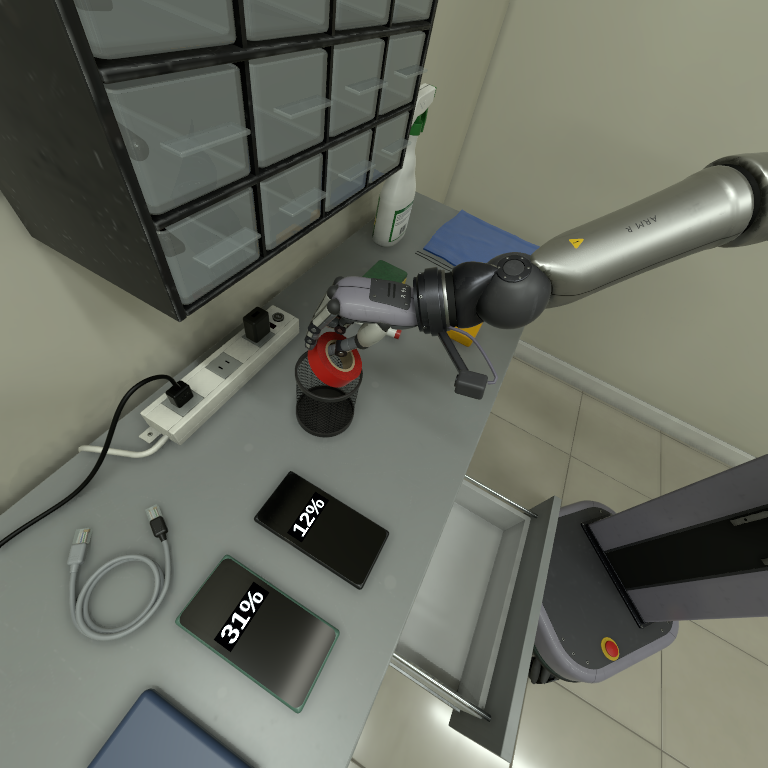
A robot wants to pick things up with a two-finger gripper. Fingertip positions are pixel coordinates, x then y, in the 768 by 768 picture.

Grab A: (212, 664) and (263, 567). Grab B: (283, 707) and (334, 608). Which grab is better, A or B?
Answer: A

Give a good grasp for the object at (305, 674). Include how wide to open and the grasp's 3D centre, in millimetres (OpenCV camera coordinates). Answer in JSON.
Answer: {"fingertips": [[250, 692], [302, 595]], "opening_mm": 85, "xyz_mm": [-103, 251, 343]}

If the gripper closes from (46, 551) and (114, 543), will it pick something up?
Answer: Yes

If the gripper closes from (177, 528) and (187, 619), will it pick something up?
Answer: No

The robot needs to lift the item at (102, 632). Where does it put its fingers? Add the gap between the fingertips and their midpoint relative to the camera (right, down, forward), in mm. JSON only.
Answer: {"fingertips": [[118, 551], [138, 640]], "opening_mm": 87, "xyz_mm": [-250, 204, 342]}

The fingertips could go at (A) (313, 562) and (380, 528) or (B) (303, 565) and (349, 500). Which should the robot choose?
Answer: B

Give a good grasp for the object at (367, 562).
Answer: [[299, 565], [343, 495]]

